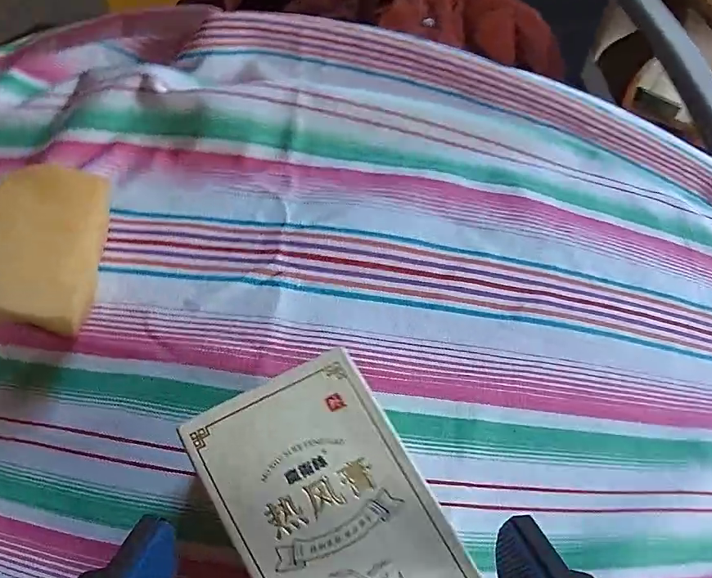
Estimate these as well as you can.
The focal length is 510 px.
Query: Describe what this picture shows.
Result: A cream box with gold Chinese characters and a yellow block lie on a striped cloth, with the dark tips of a gripper at the bottom edge and some reddish fabric in the background.
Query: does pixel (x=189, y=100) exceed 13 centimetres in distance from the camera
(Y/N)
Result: Y
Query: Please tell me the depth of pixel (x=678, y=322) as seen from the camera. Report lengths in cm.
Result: 22
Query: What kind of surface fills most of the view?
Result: A colorful striped cloth
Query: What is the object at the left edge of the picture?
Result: A plain yellow block, possibly a sponge
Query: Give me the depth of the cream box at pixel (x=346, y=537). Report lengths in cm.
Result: 11
